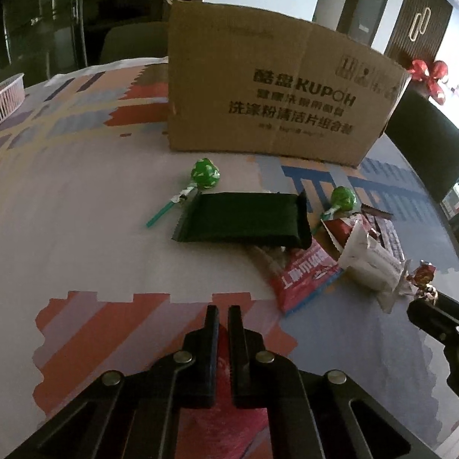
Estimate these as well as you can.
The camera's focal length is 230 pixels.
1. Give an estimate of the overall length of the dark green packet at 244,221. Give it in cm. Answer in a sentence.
The maximum extent of the dark green packet at 244,221 is roughly 8.8 centimetres.
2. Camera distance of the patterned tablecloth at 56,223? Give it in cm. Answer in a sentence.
The distance from the camera to the patterned tablecloth at 56,223 is 16.1 centimetres.
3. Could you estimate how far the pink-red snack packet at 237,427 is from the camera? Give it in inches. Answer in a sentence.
The camera sees the pink-red snack packet at 237,427 at a depth of 4.1 inches.
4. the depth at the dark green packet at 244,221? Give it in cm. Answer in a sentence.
In this image, the depth of the dark green packet at 244,221 is roughly 15.2 centimetres.
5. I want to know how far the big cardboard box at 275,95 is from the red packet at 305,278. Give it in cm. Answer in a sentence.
From the big cardboard box at 275,95 to the red packet at 305,278 it is 15.4 centimetres.
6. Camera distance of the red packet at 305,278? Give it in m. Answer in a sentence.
In this image, the depth of the red packet at 305,278 is roughly 0.148 metres.
